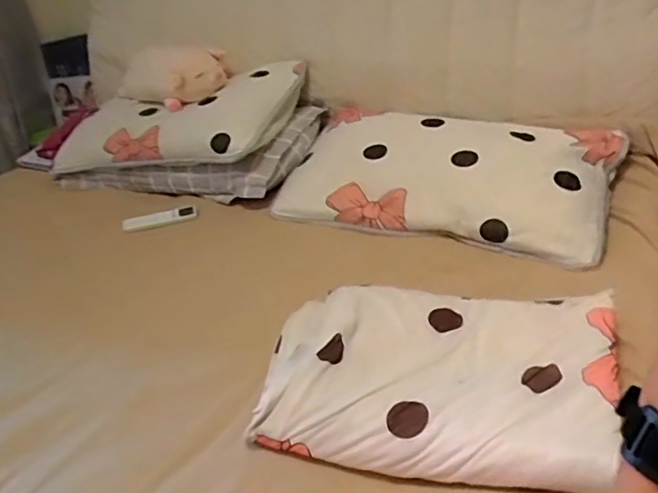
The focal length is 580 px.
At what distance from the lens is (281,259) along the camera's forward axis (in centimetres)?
136.8

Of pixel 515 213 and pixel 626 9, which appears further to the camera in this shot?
pixel 626 9

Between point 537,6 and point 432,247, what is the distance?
554 millimetres

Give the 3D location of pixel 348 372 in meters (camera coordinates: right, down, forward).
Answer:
(0.026, 0.168, 0.775)

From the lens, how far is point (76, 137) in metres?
1.571

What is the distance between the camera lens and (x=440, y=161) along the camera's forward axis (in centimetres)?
123.2

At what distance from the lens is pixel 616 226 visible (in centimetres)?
111.1

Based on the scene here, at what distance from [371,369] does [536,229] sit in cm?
49.8

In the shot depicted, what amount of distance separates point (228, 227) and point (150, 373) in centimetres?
38.4

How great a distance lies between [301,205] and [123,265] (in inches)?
17.66

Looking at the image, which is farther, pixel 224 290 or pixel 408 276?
pixel 224 290

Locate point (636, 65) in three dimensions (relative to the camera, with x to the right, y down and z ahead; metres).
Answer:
(0.661, -0.389, 1.246)

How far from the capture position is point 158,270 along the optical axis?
1.382 meters

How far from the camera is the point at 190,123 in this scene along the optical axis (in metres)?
1.407

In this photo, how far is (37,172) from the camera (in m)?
1.685

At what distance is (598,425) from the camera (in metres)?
0.652

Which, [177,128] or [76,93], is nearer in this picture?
[177,128]

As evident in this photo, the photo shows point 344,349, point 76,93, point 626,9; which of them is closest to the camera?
point 344,349

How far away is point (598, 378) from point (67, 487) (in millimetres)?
680

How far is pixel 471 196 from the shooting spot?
1151 millimetres

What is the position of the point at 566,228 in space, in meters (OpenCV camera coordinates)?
(0.438, -0.034, 1.071)

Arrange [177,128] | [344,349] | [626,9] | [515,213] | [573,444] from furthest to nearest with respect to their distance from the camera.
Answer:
[177,128]
[626,9]
[515,213]
[344,349]
[573,444]

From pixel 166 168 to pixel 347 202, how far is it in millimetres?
503
